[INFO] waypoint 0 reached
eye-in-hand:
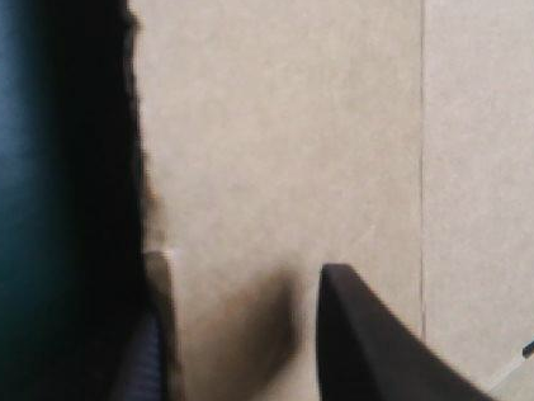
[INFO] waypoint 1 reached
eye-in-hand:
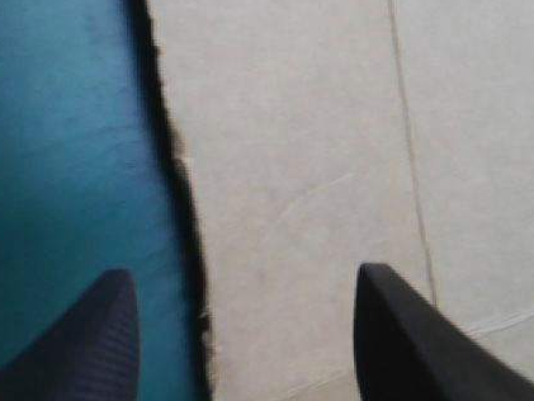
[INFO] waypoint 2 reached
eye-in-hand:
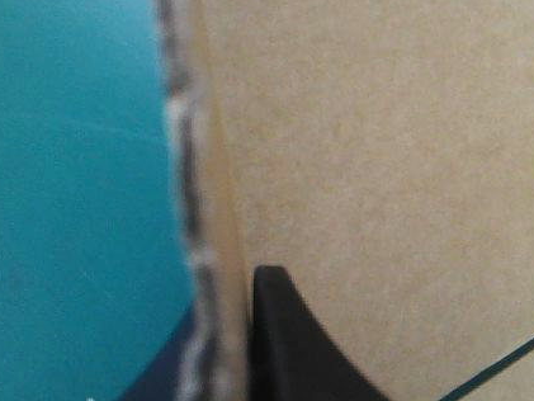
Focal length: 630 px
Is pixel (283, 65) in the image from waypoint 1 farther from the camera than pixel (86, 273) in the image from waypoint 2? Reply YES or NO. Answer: NO
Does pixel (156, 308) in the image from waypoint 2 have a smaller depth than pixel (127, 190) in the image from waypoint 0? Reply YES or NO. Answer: NO
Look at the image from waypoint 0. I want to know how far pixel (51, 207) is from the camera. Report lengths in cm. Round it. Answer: 11 cm
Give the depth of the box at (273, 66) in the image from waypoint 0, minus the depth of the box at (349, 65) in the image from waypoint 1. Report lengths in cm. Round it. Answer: -11 cm
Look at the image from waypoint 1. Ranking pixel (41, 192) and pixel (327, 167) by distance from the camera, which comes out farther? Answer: pixel (327, 167)
